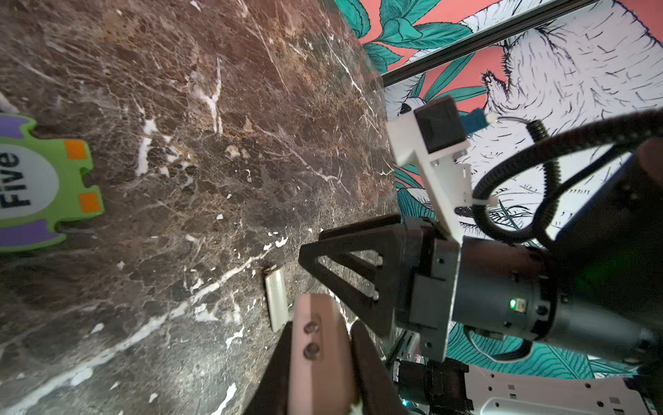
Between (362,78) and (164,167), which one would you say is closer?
(164,167)

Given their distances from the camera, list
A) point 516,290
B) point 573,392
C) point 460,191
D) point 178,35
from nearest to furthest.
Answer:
point 516,290 < point 460,191 < point 178,35 < point 573,392

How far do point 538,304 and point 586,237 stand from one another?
4.5 centimetres

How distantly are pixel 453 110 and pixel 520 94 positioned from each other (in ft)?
2.365

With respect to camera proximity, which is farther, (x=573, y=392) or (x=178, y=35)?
(x=573, y=392)

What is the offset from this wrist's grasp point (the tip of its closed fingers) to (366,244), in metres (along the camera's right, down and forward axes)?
(0.028, -0.024, 0.057)

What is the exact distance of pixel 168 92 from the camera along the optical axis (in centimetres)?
17.6

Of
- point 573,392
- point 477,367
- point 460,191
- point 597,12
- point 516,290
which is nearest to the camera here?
point 516,290

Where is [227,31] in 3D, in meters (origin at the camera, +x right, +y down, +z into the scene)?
(-0.097, -0.158, 0.234)

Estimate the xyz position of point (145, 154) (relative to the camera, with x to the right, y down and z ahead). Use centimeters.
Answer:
(-12.1, -2.9, 15.7)

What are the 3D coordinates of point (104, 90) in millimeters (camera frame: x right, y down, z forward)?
(-135, -63, 143)

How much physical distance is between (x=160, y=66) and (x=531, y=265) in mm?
282

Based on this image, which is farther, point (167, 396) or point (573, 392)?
point (573, 392)

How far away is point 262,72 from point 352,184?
248 millimetres

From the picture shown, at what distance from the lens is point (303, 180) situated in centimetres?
31.1

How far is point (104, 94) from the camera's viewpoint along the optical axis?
14.2 cm

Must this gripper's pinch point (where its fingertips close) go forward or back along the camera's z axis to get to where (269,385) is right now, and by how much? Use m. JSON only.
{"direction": "back", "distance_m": 0.033}

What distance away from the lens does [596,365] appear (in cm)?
54.8

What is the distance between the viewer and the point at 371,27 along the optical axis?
2.073 ft

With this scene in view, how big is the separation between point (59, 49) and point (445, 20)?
799 mm

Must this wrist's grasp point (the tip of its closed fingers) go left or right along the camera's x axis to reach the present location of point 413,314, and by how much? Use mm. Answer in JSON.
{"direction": "right", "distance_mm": 51}

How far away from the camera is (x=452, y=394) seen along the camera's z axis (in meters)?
0.391

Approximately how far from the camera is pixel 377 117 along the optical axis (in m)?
0.666

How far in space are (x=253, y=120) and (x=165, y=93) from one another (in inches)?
3.34

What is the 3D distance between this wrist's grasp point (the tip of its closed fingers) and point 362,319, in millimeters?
68

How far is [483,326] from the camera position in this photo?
0.147m

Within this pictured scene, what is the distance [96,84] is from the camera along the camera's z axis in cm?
14.0
